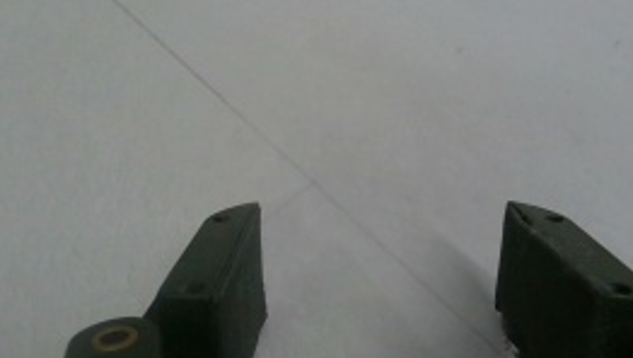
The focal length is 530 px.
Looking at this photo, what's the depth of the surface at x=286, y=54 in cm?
15.4 centimetres, roughly.

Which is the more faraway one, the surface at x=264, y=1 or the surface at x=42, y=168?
I think the surface at x=264, y=1.

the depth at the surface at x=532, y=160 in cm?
The surface at x=532, y=160 sits about 13.2 centimetres away.

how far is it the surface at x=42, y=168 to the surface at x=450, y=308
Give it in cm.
Around 10.6 centimetres, point to point.

